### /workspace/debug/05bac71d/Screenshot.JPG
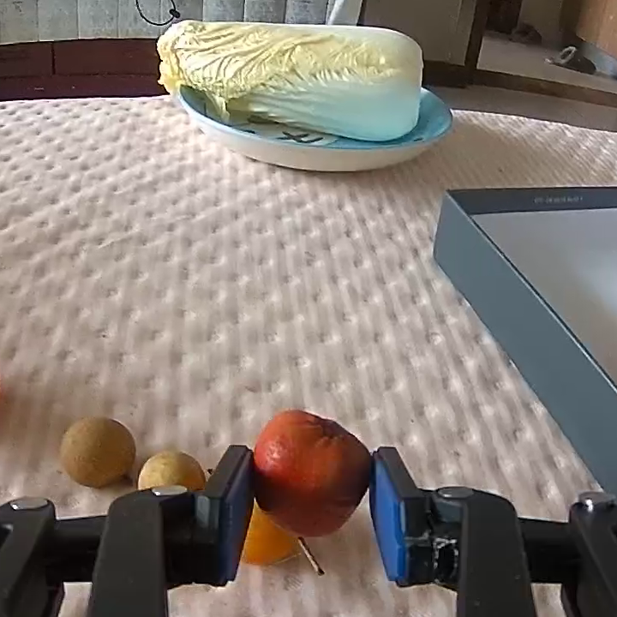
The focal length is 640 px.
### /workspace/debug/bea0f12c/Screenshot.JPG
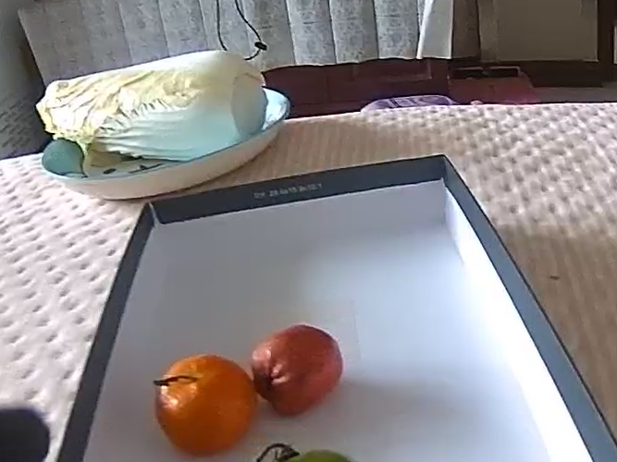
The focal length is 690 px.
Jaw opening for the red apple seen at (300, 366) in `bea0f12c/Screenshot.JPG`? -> Measured across, the red apple seen at (300, 366) in `bea0f12c/Screenshot.JPG` comes to 0.037 meters.
